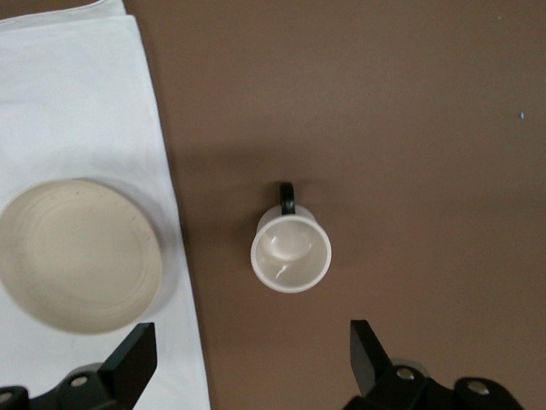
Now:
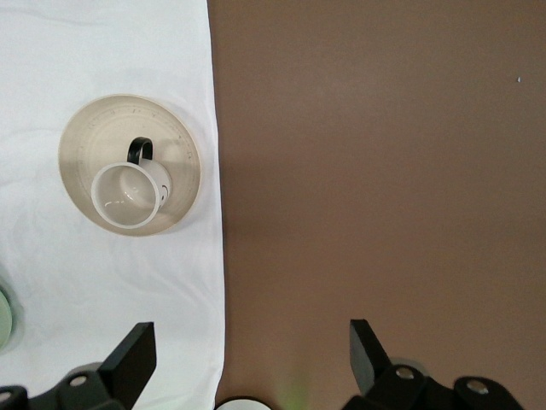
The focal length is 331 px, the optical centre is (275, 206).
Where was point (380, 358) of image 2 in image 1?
on the gripper
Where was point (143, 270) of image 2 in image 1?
hidden
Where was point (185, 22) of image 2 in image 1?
[122, 88]
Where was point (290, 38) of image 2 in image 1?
[247, 92]
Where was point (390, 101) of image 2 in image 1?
[373, 150]
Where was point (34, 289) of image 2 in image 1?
out of view
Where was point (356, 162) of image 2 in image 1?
[341, 223]
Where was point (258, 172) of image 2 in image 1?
[230, 246]
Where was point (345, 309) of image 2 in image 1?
[348, 385]
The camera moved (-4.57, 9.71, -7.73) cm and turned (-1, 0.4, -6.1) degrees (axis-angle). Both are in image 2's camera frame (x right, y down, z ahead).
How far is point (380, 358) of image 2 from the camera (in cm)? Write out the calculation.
Match in image 1: it moves with the camera, so can't triangulate
Depth by eye ~ 11.5 cm
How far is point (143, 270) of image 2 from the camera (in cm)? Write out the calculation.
Match in image 1: hidden, so can't triangulate
Depth by eye ~ 58.7 cm
